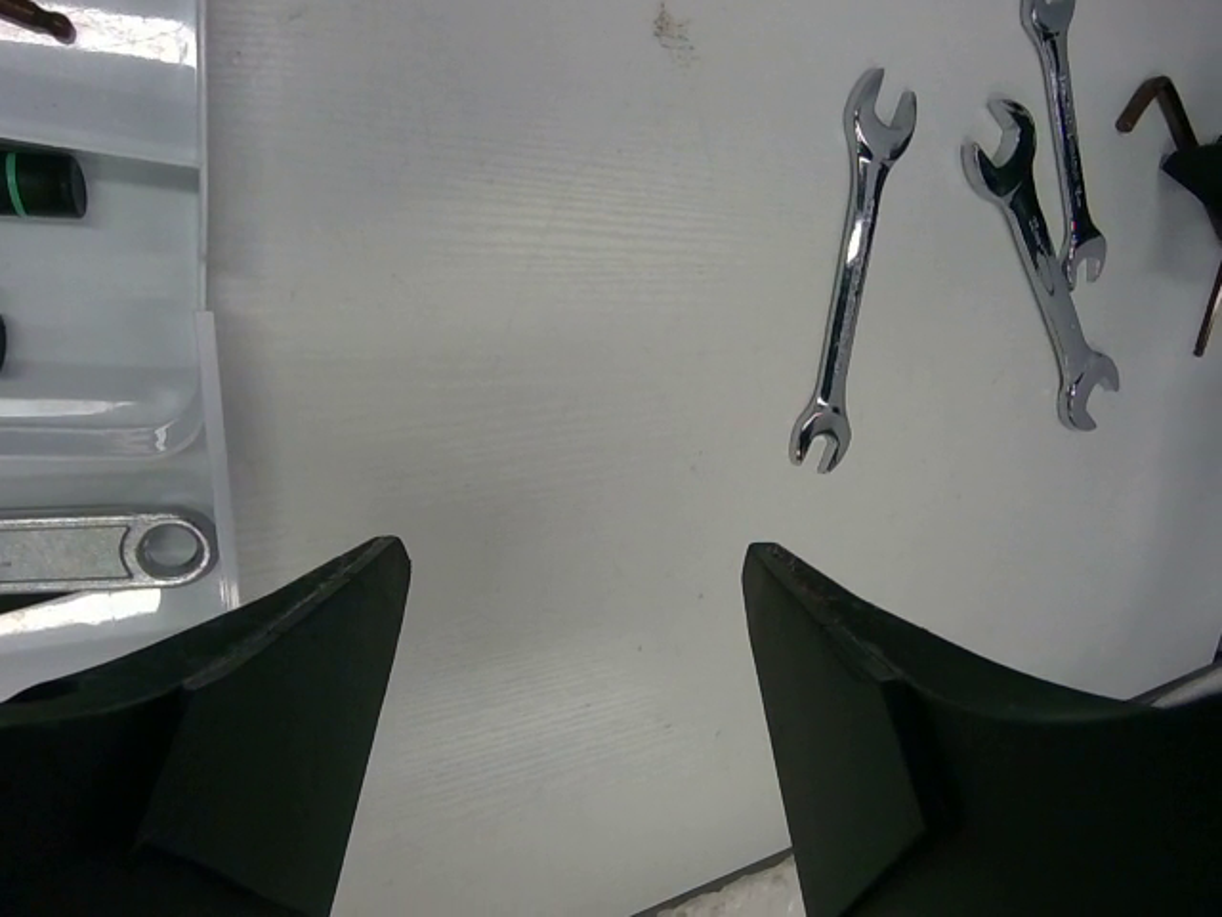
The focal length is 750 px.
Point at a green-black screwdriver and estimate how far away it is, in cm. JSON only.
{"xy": [39, 186], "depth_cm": 19.2}
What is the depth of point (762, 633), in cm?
13.7
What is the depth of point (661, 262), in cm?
30.2
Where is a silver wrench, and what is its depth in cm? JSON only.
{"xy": [115, 549], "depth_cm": 23.3}
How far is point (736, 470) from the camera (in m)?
0.352
